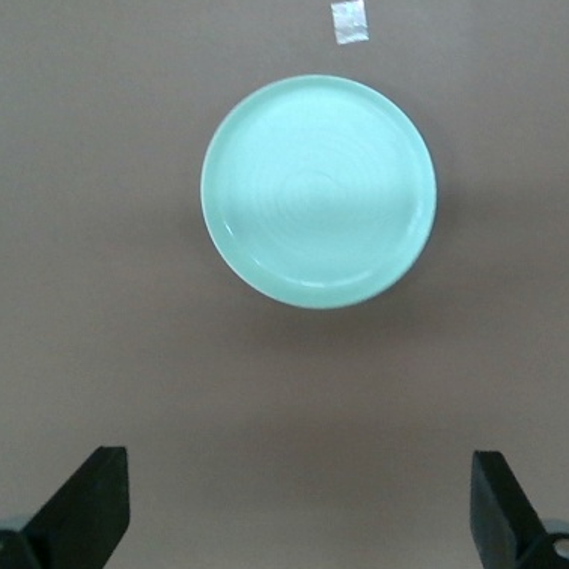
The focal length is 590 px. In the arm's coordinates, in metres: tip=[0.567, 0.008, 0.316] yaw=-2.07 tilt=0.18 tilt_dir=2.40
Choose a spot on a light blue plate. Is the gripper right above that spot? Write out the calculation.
Light blue plate: pixel (319, 191)
Going straight down, the gripper lands at: (342, 215)
Error right in the picture ~ -0.019 m
Error up in the picture ~ 0.019 m
Picture right, in the arm's axes = (cos(yaw), sin(yaw)) = (cos(-2.07), sin(-2.07)) = (-0.479, -0.878)
Picture up, in the arm's axes = (-sin(yaw), cos(yaw)) = (0.878, -0.479)
Move = error right * picture right + error up * picture up = -0.019 * (-0.479, -0.878) + 0.019 * (0.878, -0.479) = (0.026, 0.008) m
Goal = tip + move = (0.567, 0.008) + (0.026, 0.008) = (0.593, 0.016) m
Length of the move = sqrt(0.026**2 + 0.008**2) = 0.027 m
Lined up (within 0.02 m)? 0.027 >= 0.02, so no
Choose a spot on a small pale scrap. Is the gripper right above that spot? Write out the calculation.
Small pale scrap: pixel (349, 17)
Going straight down, the gripper lands at: (342, 215)
Error right in the picture ~ 0.008 m
Error up in the picture ~ 0.152 m
Picture right, in the arm's axes = (cos(yaw), sin(yaw)) = (cos(-2.07), sin(-2.07)) = (-0.479, -0.878)
Picture up, in the arm's axes = (-sin(yaw), cos(yaw)) = (0.878, -0.479)
Move = error right * picture right + error up * picture up = 0.008 * (-0.479, -0.878) + 0.152 * (0.878, -0.479) = (0.130, -0.080) m
Goal = tip + move = (0.567, 0.008) + (0.130, -0.080) = (0.697, -0.072) m
Length of the move = sqrt(0.130**2 + (-0.080)**2) = 0.153 m
Lined up (within 0.02 m)? 0.153 >= 0.02, so no
